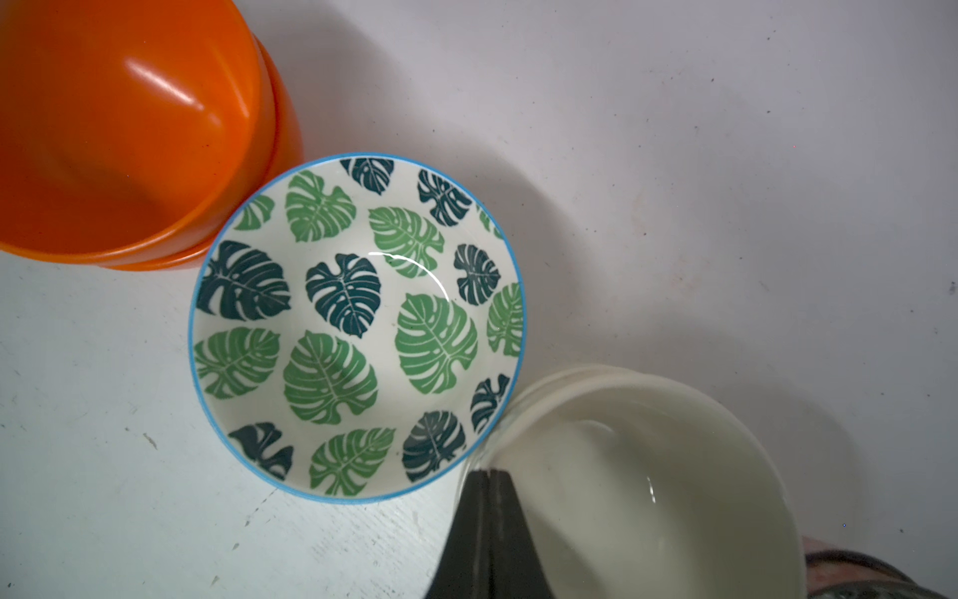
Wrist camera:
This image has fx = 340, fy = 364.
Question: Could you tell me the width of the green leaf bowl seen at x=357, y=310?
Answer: ~12.4 cm.

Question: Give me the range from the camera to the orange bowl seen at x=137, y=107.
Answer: ~15.8 cm.

